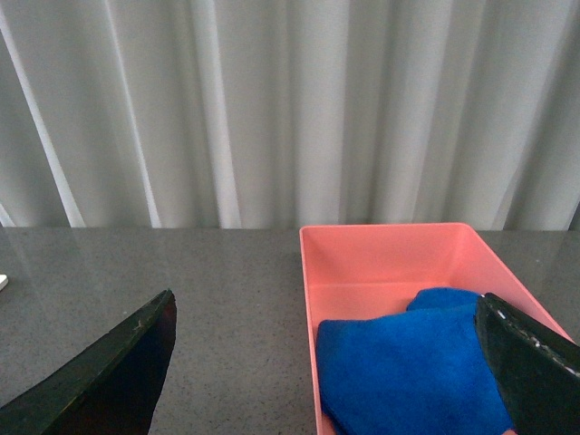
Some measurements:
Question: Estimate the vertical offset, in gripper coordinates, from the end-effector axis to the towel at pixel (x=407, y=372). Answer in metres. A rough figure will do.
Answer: You'd move 0.24 metres down.

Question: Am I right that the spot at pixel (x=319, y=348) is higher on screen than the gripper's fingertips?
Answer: No.

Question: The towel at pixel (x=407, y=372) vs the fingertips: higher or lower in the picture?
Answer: In the picture, the towel at pixel (x=407, y=372) appears lower than the fingertips.

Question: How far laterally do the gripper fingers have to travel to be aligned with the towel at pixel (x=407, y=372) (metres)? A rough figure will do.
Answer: It comes to 0.11 metres to the right.

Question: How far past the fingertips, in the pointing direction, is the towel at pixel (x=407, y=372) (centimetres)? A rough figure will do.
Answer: Something like 16 centimetres.

